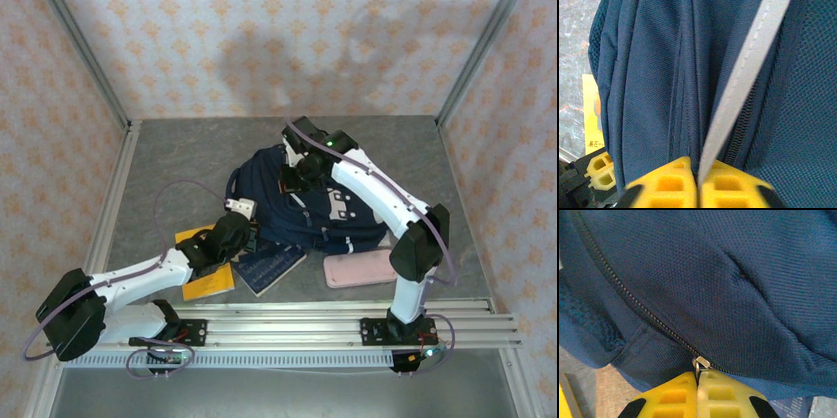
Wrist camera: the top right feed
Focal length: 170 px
shift to point the jaws at the white trim strip seen at <738, 86> (cm; count right and up as positive) = 1.3, 5.1
